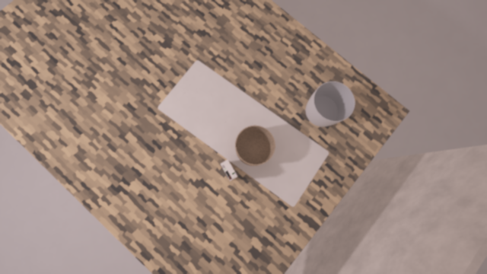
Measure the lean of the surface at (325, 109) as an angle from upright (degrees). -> around 90°
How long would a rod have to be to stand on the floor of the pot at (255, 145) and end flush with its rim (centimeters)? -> around 6.6 cm
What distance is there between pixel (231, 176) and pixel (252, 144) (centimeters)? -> around 14.5 cm
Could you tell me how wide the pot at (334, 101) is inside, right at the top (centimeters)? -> around 11.7 cm
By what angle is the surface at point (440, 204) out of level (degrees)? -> around 90°
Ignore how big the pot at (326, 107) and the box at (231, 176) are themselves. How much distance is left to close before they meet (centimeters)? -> around 28.6 cm
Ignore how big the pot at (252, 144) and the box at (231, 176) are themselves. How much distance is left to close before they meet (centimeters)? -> around 3.1 cm
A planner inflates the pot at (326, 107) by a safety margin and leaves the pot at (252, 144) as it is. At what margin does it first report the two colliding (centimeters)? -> around 13.9 cm
